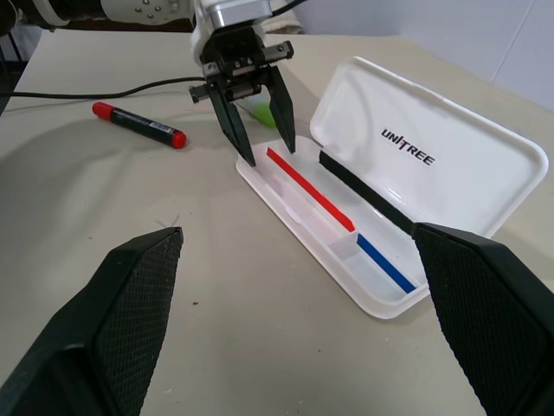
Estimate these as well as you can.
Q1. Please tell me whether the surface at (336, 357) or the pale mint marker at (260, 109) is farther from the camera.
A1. the pale mint marker at (260, 109)

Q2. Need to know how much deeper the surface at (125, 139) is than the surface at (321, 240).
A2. 10.2 centimeters

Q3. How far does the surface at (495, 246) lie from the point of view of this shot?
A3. 7.4 centimeters

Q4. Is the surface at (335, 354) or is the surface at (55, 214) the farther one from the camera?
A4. the surface at (55, 214)

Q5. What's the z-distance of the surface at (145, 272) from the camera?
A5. 7.5 centimeters

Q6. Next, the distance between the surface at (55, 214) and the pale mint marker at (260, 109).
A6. 25.4 centimeters

